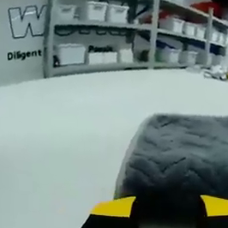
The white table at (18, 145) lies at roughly 30.3 cm from the camera.
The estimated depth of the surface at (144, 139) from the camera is 20.5 cm.
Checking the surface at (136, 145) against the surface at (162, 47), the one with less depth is the surface at (136, 145).
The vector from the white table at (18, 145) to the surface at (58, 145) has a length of 8.5 cm.
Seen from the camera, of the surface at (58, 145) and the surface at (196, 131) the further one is the surface at (58, 145).
